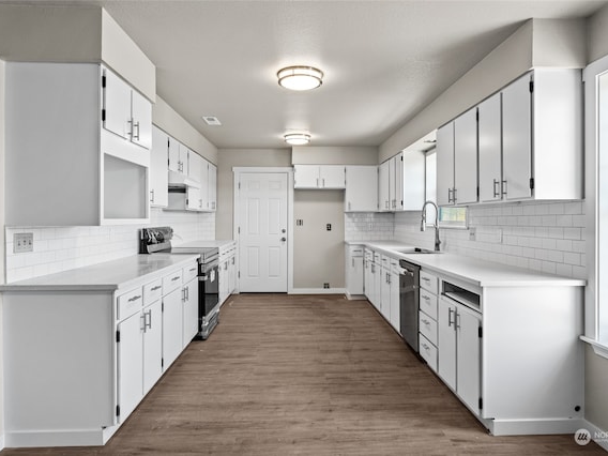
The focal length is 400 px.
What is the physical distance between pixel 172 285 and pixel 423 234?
3.29 metres

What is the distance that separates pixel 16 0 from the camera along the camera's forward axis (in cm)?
230

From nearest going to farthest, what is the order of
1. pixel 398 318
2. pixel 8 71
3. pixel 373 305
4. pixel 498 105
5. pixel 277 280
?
pixel 8 71, pixel 498 105, pixel 398 318, pixel 373 305, pixel 277 280

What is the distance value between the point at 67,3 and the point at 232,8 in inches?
37.1

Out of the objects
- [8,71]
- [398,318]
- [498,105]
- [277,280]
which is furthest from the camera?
[277,280]

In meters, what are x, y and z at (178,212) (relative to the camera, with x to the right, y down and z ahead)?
(-1.69, -0.21, 5.38)

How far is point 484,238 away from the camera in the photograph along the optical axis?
360 centimetres

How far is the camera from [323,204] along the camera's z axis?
696 centimetres

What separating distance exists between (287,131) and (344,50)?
2.68m

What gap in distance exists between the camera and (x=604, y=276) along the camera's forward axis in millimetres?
2260

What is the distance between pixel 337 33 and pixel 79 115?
1.70 meters

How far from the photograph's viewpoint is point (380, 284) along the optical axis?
200 inches

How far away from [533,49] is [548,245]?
1.28 metres

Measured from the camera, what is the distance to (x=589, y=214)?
91.9 inches

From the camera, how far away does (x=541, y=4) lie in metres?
2.26

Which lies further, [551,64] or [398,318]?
[398,318]

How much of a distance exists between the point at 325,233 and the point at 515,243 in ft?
13.3

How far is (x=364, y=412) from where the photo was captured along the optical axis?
2.65m

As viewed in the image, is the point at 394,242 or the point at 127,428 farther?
the point at 394,242

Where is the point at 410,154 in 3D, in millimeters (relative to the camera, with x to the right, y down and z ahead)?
(1422, -977, 5270)

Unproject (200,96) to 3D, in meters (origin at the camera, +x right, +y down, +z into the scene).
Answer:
(-1.04, -1.32, 4.04)

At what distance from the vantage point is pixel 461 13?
7.81ft

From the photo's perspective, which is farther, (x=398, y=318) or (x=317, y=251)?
(x=317, y=251)
